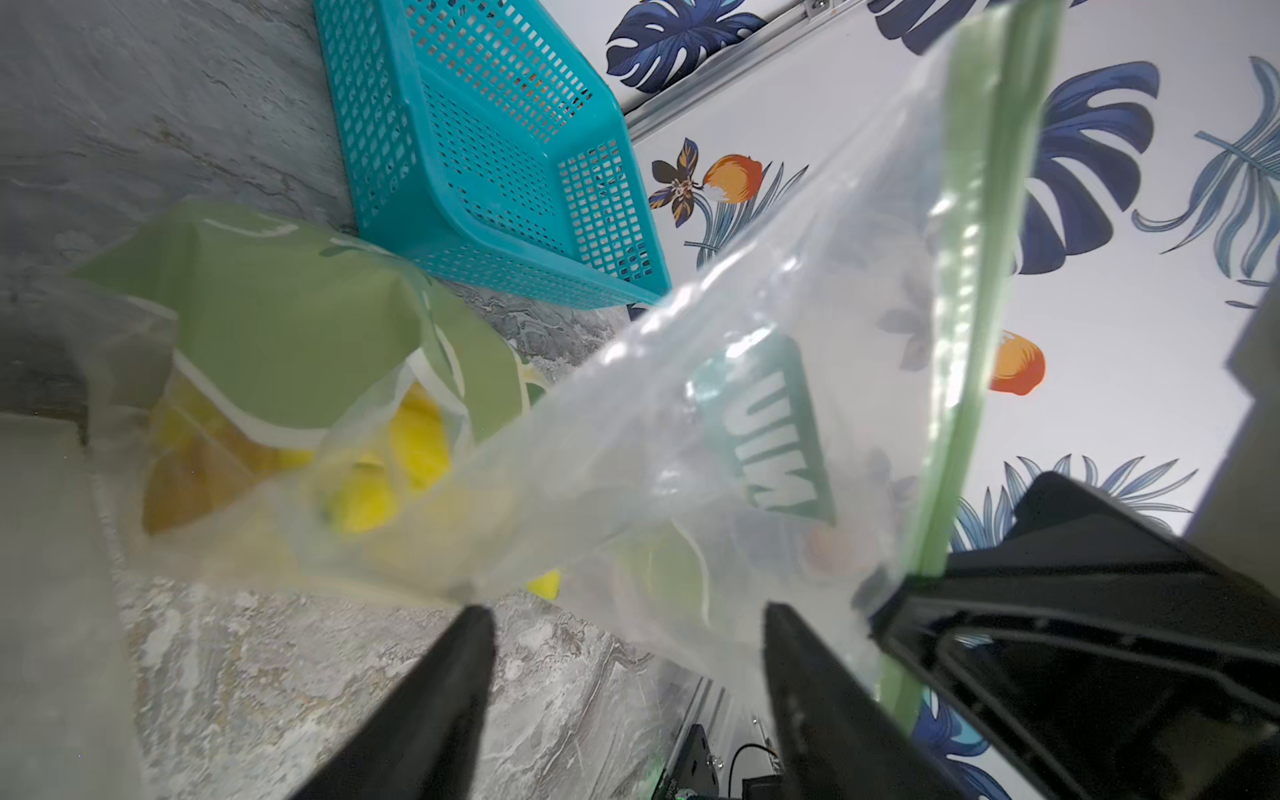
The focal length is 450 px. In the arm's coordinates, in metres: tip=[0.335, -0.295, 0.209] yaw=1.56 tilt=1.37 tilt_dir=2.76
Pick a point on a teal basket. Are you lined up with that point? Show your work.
Teal basket: pixel (495, 181)
Spot straight below the gripper: (183, 691)
Offset right in the picture ≈ 0.046 m
Offset up in the picture ≈ 0.407 m
Picture right, in the arm's axes = (cos(yaw), sin(yaw)) = (cos(1.56), sin(1.56)) = (0.011, 1.000)
Picture up, in the arm's axes = (-sin(yaw), cos(yaw)) = (-1.000, 0.011)
Move = offset right · picture right + offset up · picture up = 0.046 · (0.011, 1.000) + 0.407 · (-1.000, 0.011) = (-0.406, 0.050) m
Target = tip + move = (0.335, -0.295) + (-0.406, 0.050) = (-0.071, -0.245) m
Distance to move = √((-0.406)² + 0.050²) = 0.409 m
Lined up (within 0.02 m)? 0.409 ≥ 0.02, so no
